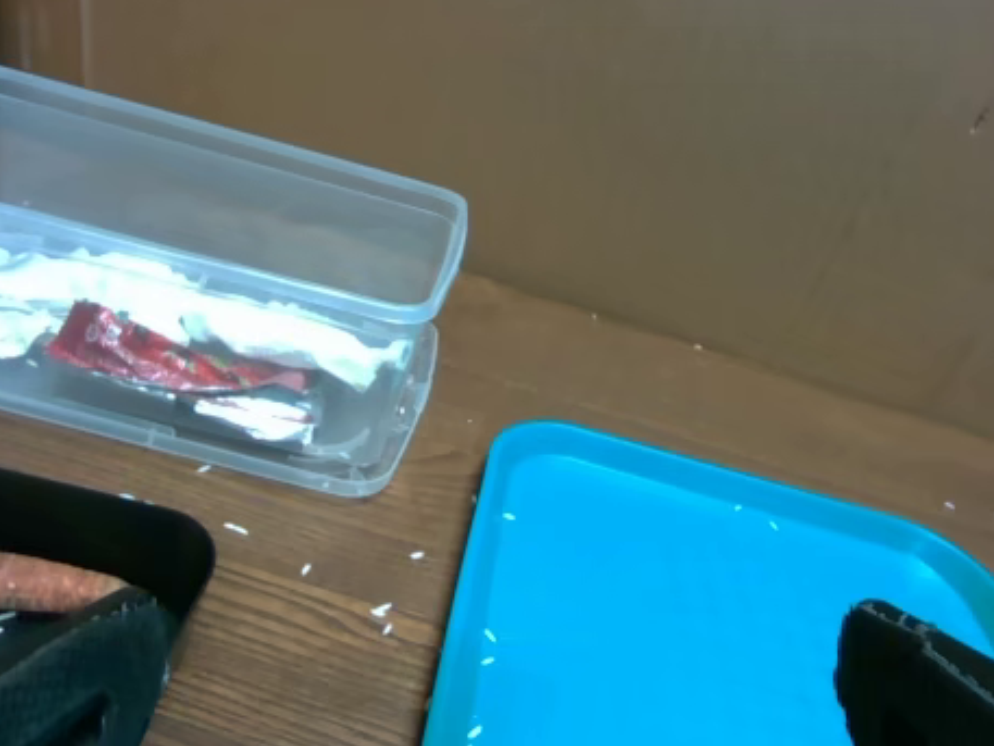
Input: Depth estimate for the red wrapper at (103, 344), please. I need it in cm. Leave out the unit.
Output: 33.0
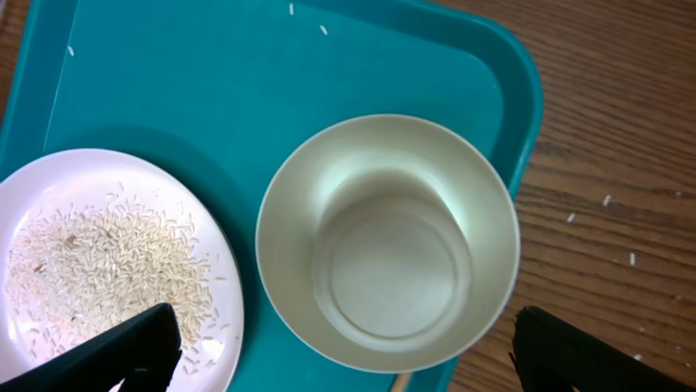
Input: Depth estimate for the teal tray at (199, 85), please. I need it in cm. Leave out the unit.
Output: 21.9
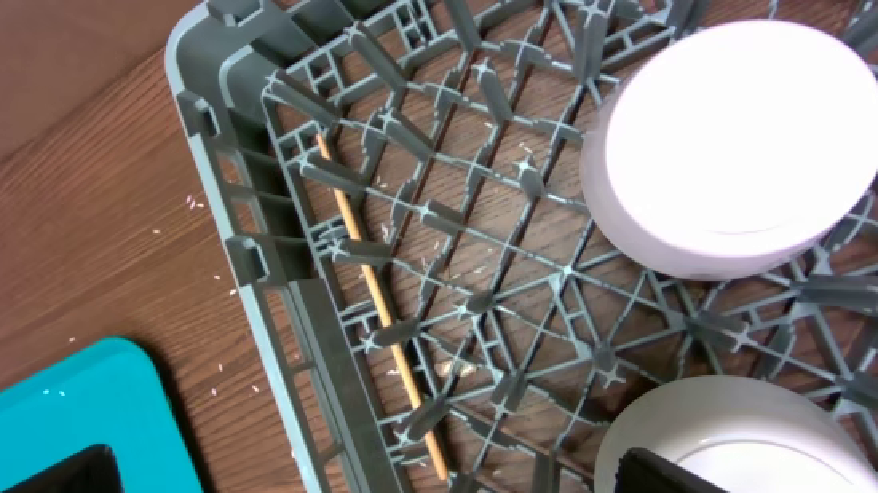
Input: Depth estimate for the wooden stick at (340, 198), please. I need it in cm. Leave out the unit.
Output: 34.4
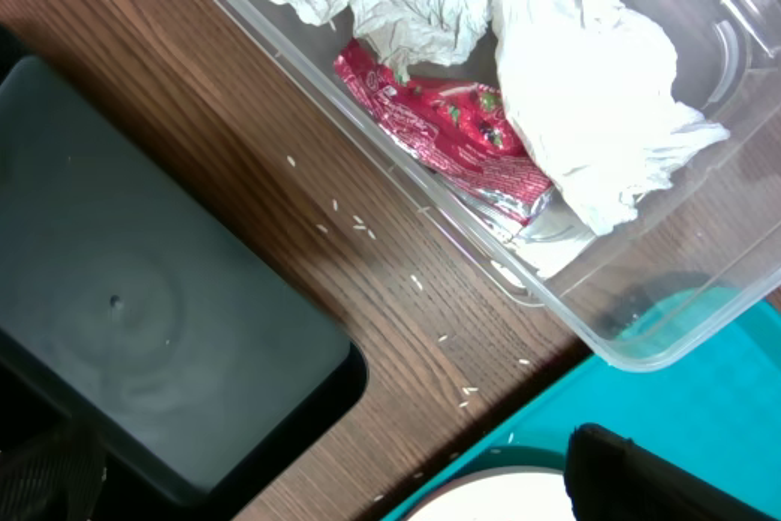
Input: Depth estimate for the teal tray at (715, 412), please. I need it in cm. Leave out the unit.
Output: 29.1
